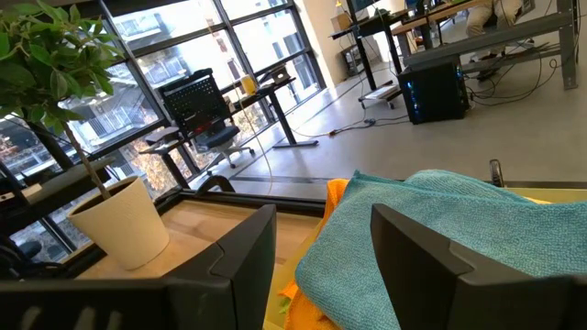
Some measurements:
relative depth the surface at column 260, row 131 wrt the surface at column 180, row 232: 3.554 metres
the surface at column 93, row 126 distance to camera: 3.120 metres
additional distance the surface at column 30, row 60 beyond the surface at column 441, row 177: 0.172 metres
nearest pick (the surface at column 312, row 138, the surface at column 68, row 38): the surface at column 68, row 38
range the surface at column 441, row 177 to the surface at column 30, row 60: 0.558 metres
